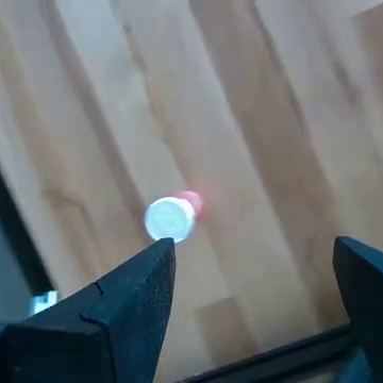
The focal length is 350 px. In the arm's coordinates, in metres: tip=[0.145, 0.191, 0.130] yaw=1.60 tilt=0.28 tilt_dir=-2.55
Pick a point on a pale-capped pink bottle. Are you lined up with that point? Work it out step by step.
Pale-capped pink bottle: at (169, 217)
Spot straight below the gripper: (272, 193)
Error right in the image ≈ -0.056 m
Error up in the image ≈ -0.006 m
Image right, in the arm's axes = (cos(yaw), sin(yaw)) = (cos(1.60), sin(1.60)) = (-0.029, 1.000)
Image up, in the arm's axes = (-sin(yaw), cos(yaw)) = (-1.000, -0.029)
Move = error right × image right + error up × image up = -0.056 × (-0.029, 1.000) + (-0.006) × (-1.000, -0.029) = (0.008, -0.056) m
Target = tip + move = (0.145, 0.191) + (0.008, -0.056) = (0.153, 0.135) m
Distance to move = √(0.008² + (-0.056)²) = 0.057 m
Lined up (within 0.02 m)? 0.057 ≥ 0.02, so no
